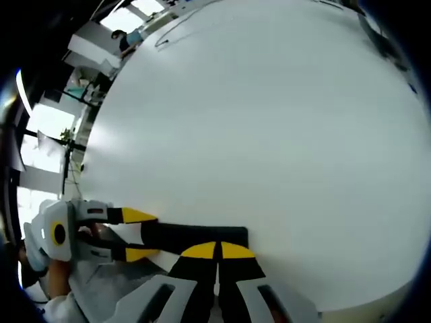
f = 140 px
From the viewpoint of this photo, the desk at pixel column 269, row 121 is 5.5 inches away.
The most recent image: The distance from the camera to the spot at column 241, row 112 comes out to 6.1 inches.
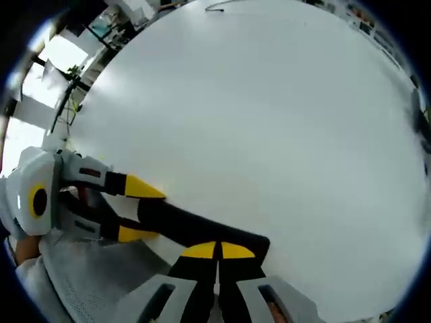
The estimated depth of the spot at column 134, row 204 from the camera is 6.7 inches.
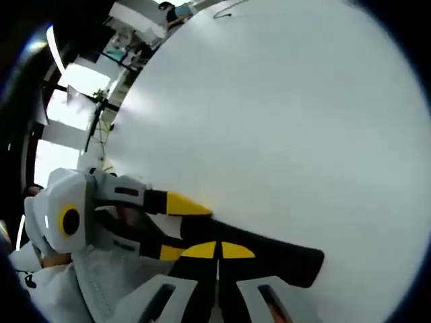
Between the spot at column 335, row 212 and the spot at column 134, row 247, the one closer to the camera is the spot at column 335, row 212.
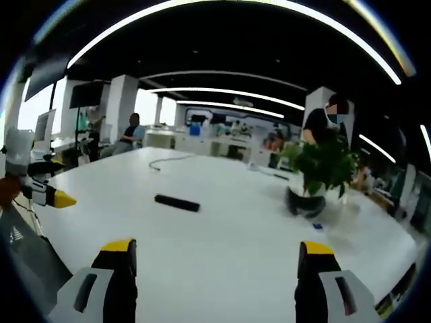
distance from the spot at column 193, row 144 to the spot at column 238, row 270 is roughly 106.2 inches
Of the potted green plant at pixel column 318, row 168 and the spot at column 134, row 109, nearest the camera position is the potted green plant at pixel column 318, row 168.
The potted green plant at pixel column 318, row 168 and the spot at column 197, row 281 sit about 20.0 inches from each other.
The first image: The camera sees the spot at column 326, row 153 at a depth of 4.3 inches.
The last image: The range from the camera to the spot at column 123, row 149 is 74.6 inches.
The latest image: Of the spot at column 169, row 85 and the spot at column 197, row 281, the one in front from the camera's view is the spot at column 197, row 281.
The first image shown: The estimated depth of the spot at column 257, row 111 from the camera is 5.8 inches.
